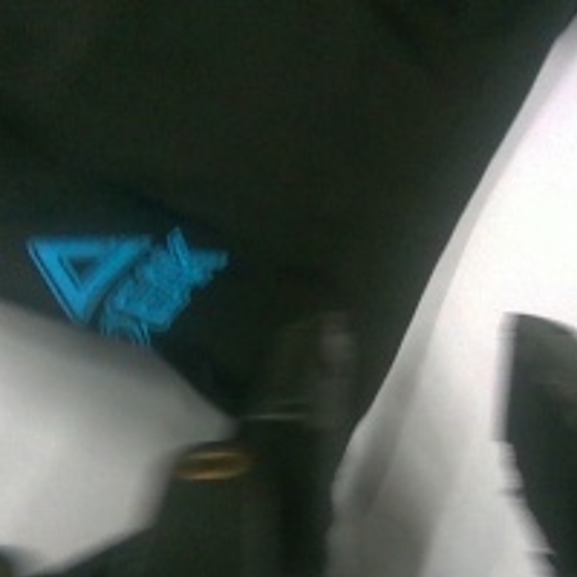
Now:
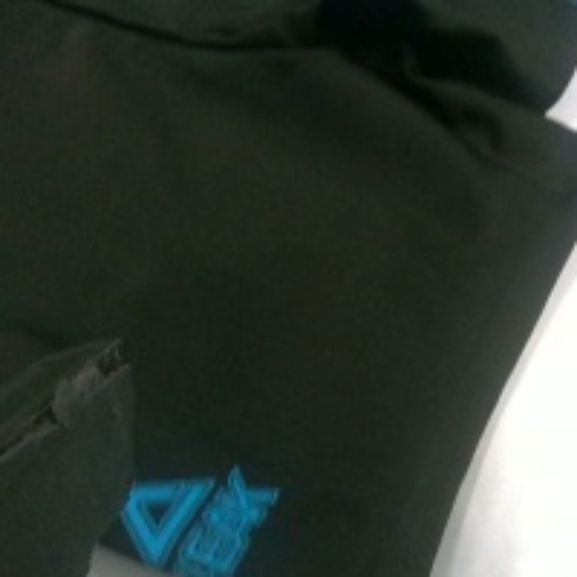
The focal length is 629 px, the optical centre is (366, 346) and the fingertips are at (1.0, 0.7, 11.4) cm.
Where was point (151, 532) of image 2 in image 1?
[74, 285]
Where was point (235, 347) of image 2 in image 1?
[176, 113]
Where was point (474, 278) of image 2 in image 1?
[452, 55]
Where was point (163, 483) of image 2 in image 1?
[87, 238]
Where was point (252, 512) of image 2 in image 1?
[195, 271]
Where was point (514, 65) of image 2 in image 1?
out of view
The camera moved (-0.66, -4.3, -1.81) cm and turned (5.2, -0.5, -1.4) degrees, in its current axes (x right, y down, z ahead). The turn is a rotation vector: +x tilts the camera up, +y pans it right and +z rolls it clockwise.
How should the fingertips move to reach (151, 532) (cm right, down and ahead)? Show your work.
In image 1: (74, 285)
Lens distortion: small
Without the rotation = (74, 285) rotated by (-5.2, 0.5, 1.4) degrees = (83, 335)
Parallax in y = 335 - 532 = -197 px
Pixels from centre = 335 - 346 = -11 px
Depth = (focal length · move down - pixels from centre · move ahead) / parallax = (629 · (-4.3) - (-11) · (-1.81)) / (-197) = (-2704.7 - 19.91) / (-197) = -2724.61 / (-197) = 13.8 cm
Right of the camera = (x - centre x) · depth / focal length = (151 - 366) · 13.8 / 629 = -4.7 cm
Down from the camera = (y - centre y) · depth / focal length = (532 - 346) · 13.8 / 629 = 4.1 cm
Offset = (right, down, depth) - fingertips = (-4.7, 4.1, 13.8) - (1.0, 0.7, 11.4) = (-5.7, 3.4, 2.4) cm
Would closing now pinch that exact spot? no
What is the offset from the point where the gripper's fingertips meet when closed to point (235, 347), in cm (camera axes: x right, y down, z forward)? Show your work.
In image 1: (176, 113)
Lens distortion: small
Without the rotation = (176, 113) rotated by (-5.2, 0.5, 1.4) degrees = (192, 172)
Parallax in y = 172 - 347 = -175 px
Pixels from centre = 172 - 346 = -174 px
Depth = (focal length · move down - pixels from centre · move ahead) / parallax = (629 · (-4.3) - (-174) · (-1.81)) / (-175) = (-2704.7 - 314.94) / (-175) = -3019.64 / (-175) = 17.3 cm
Right of the camera = (x - centre x) · depth / focal length = (235 - 366) · 17.3 / 629 = -3.6 cm
Down from the camera = (y - centre y) · depth / focal length = (347 - 346) · 17.3 / 629 = 0.0 cm
Offset = (right, down, depth) - fingertips = (-3.6, 0.0, 17.3) - (1.0, 0.7, 11.4) = (-4.6, -0.7, 5.9) cm
Would closing now pinch that exact spot? no
